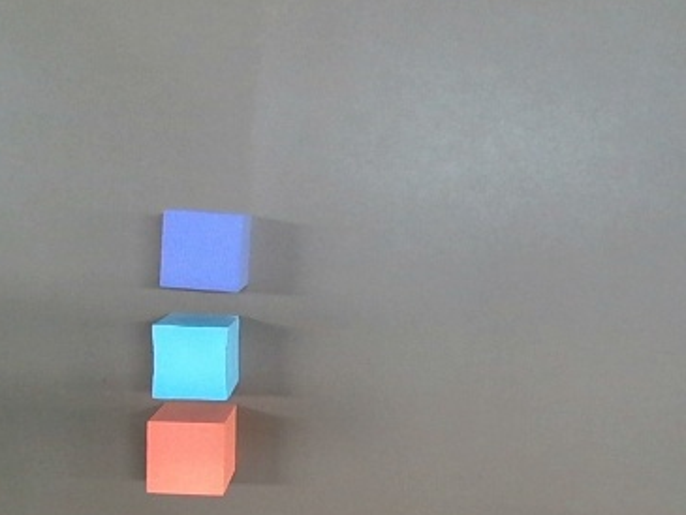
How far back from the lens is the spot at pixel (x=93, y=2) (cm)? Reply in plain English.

About 61.4 cm.

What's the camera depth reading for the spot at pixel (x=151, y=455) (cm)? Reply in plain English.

Roughly 58.1 cm.

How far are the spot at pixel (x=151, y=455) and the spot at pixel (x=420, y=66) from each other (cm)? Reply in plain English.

roughly 38.5 cm

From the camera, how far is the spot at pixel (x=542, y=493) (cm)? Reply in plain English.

Depth: 63.8 cm.

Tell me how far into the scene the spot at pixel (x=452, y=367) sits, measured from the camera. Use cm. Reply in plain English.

Looks like 63.1 cm.

